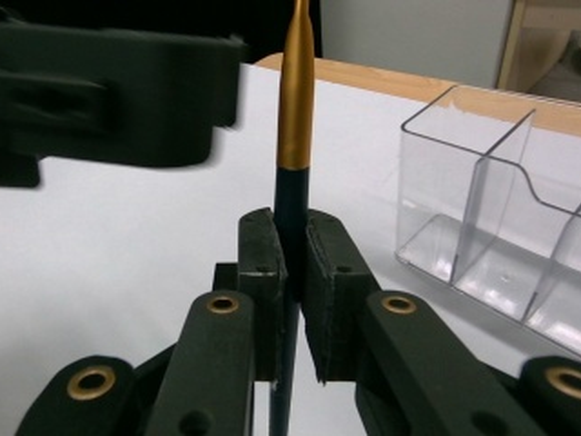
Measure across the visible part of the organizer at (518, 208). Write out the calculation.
True span ~ 12.2 cm
Edges: (515, 320), (523, 97)
Apparent span = sqrt((523 - 515)**2 + (320 - 97)**2) = 223 px
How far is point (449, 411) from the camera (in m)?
0.048
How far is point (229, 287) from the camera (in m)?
0.083
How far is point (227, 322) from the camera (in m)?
0.065
